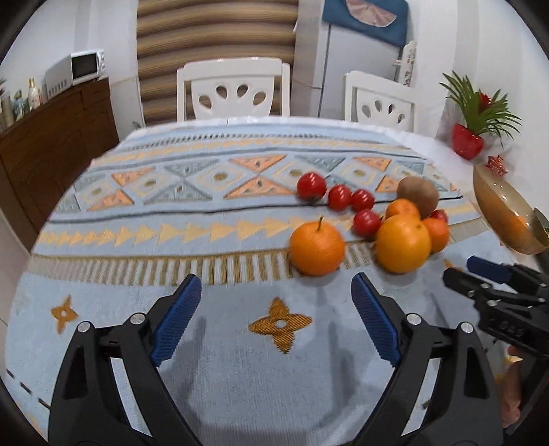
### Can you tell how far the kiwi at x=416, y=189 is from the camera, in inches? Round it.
Around 8 in.

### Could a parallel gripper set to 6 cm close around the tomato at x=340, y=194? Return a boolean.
true

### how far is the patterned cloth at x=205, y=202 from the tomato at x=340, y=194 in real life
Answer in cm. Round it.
The distance is about 15 cm.

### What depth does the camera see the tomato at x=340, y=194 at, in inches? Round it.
I'd say 9 in.

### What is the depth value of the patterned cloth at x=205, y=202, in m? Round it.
It's roughly 0.23 m from the lens.

